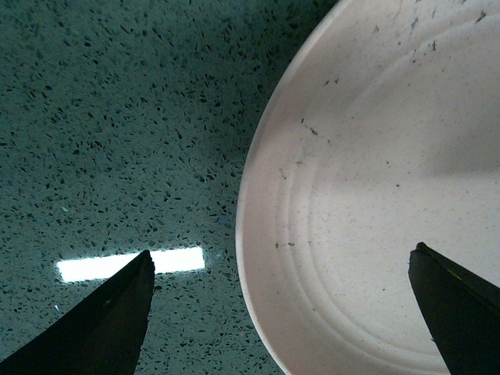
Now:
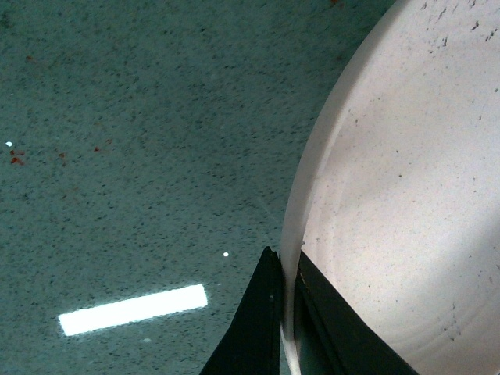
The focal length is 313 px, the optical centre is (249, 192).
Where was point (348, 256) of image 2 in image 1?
moved
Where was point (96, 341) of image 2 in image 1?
out of view
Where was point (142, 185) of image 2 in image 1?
[64, 108]
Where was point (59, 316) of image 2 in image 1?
out of view
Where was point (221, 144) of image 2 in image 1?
[222, 37]
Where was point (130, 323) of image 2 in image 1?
hidden
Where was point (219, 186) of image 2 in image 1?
[212, 124]
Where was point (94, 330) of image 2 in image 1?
out of view
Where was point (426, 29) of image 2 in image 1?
moved
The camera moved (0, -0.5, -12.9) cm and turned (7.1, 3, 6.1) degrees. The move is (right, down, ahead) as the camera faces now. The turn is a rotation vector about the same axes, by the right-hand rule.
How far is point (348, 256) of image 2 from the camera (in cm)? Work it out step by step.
In image 1: it moved, so can't triangulate
Depth by eye ~ 12.0 cm
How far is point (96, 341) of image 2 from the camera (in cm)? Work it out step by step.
In image 1: out of view, so can't triangulate
Depth by eye ~ 27.9 cm
